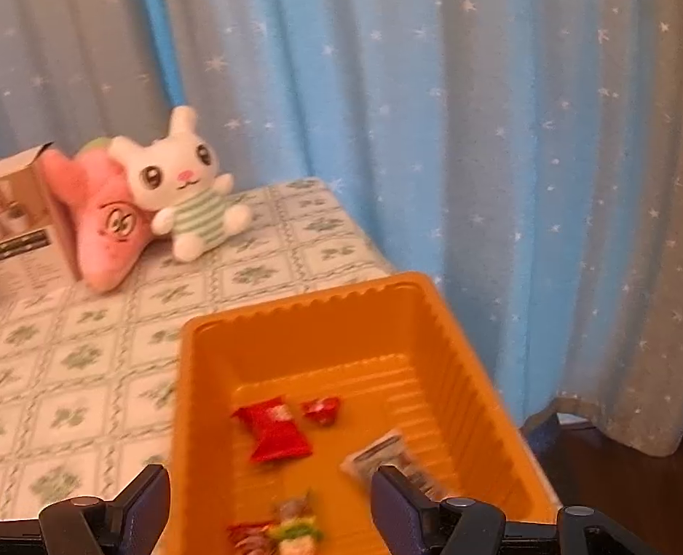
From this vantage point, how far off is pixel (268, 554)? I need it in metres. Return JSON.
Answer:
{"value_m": 0.309}
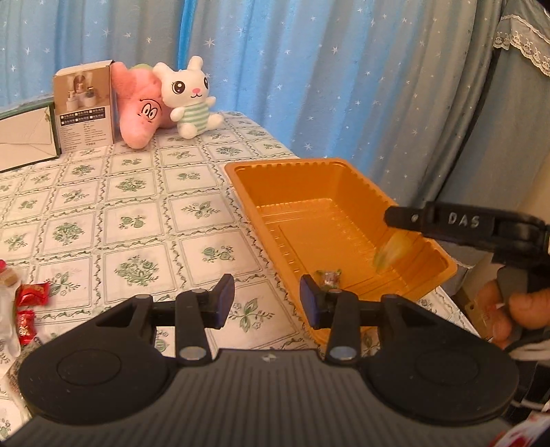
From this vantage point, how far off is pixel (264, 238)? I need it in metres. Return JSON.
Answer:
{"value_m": 0.244}
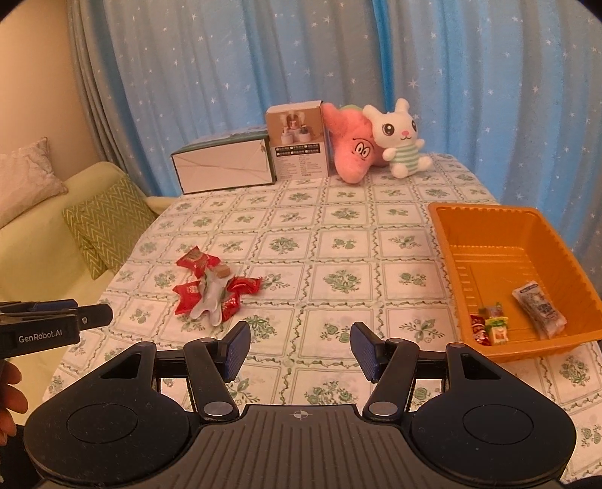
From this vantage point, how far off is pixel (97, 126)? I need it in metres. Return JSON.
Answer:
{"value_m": 1.166}
